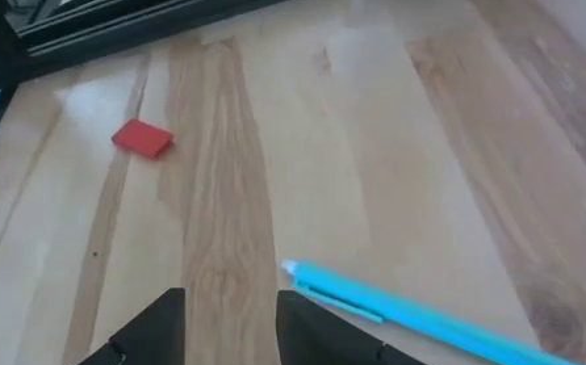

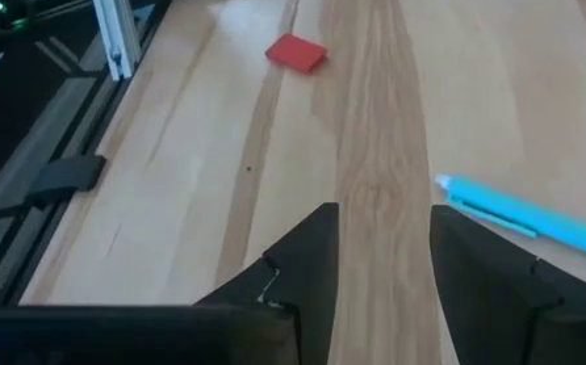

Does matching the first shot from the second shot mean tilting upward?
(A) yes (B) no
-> (A) yes
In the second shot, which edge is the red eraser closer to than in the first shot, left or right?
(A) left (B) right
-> (B) right
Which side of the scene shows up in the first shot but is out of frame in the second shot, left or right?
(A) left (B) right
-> (B) right
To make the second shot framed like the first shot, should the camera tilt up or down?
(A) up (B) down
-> (A) up
